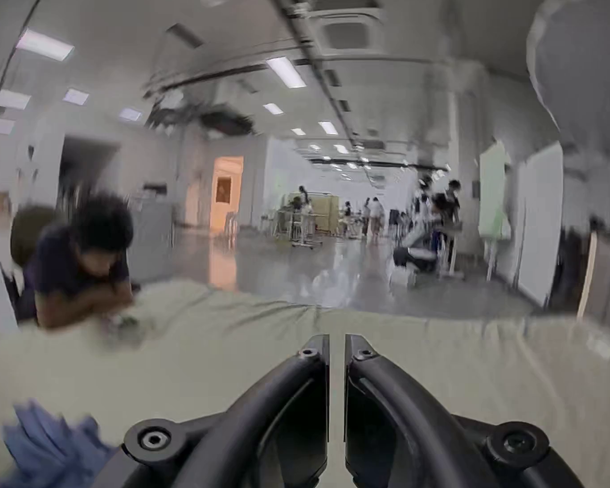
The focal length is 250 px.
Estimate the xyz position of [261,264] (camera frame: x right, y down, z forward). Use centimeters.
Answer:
(-65.9, 31.7, 379.3)

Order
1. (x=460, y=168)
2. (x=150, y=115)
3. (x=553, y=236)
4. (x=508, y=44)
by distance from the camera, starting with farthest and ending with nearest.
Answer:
(x=150, y=115) → (x=460, y=168) → (x=508, y=44) → (x=553, y=236)

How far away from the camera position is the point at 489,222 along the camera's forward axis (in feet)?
10.727

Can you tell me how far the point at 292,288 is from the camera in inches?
112.99

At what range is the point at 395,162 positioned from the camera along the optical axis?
20.951 ft

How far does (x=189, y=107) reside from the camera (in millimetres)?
5939

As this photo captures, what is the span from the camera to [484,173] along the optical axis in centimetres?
359.9

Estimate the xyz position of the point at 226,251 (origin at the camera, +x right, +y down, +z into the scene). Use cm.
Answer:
(-145.5, 14.2, 458.7)

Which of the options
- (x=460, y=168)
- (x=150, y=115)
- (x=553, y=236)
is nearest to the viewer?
(x=553, y=236)

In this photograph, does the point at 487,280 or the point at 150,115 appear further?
the point at 150,115

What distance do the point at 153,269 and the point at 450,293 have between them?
10.903 feet

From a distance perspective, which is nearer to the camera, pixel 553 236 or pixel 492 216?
pixel 553 236

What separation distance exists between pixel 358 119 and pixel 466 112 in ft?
9.980

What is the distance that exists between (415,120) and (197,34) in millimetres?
5891

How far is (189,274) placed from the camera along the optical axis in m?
3.007

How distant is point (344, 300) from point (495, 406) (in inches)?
85.78

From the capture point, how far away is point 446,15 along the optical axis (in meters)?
2.512

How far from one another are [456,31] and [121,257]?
532.7cm

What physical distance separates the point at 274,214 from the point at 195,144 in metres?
3.250

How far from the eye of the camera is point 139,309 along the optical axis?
756mm

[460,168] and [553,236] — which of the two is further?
[460,168]

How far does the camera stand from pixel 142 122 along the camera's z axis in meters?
5.575

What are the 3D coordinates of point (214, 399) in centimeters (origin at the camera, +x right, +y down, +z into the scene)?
(-18.5, 30.3, 42.4)
